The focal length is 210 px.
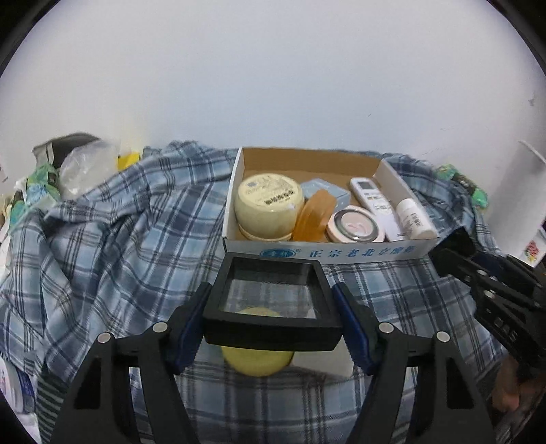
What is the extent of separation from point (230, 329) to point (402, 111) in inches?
19.86

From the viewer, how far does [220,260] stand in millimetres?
204

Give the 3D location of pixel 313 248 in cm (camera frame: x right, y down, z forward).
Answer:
(3.5, 1.5, 18.0)

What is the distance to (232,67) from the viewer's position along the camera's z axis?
270 mm

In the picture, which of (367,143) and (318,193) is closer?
(318,193)

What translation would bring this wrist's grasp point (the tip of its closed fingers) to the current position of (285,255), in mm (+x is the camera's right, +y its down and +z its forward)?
(11, -12, 58)

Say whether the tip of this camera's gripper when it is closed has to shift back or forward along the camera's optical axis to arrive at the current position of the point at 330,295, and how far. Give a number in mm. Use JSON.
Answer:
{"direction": "back", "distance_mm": 23}

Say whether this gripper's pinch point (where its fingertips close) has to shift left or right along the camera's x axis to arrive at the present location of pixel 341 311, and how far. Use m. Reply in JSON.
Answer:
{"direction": "right", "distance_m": 0.034}

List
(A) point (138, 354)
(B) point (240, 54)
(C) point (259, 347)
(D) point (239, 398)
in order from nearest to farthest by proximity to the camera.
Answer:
(A) point (138, 354) < (C) point (259, 347) < (D) point (239, 398) < (B) point (240, 54)

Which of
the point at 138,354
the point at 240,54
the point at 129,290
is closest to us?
the point at 138,354

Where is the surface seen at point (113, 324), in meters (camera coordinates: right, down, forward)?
(-0.148, 0.087, 0.138)

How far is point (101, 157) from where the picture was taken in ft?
0.833

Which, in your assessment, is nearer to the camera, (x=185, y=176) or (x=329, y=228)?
(x=329, y=228)

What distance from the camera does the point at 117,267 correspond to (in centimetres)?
17.5

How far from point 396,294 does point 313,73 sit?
364 mm

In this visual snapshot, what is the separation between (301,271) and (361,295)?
8.5 cm

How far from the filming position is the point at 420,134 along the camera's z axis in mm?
381

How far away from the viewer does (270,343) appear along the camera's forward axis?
92mm

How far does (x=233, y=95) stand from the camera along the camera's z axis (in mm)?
309

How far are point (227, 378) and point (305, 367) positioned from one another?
60 millimetres

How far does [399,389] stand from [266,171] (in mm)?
315

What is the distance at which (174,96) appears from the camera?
28.8 centimetres

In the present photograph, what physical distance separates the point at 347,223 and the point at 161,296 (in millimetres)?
210

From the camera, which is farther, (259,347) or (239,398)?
(239,398)

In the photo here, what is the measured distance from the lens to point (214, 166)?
1.004 ft

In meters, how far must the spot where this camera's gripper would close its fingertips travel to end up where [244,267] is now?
0.023

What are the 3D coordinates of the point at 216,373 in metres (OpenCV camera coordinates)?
(-0.043, 0.109, 0.129)
